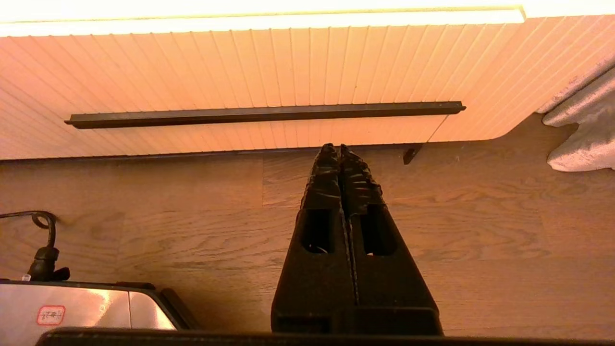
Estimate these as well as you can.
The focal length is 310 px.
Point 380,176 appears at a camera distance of 75.2cm.
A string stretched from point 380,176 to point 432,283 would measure 26.4cm.
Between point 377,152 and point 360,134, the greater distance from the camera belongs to point 377,152.
